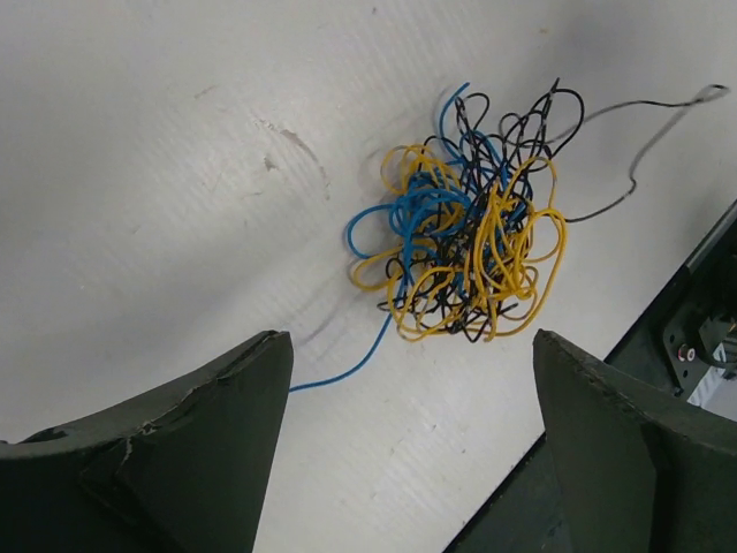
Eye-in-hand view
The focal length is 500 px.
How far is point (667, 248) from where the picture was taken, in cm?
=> 35.1 cm
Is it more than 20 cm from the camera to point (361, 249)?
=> Yes
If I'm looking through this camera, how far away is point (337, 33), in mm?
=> 224 mm
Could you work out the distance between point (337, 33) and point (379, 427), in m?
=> 0.191 m
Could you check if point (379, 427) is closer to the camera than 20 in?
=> Yes
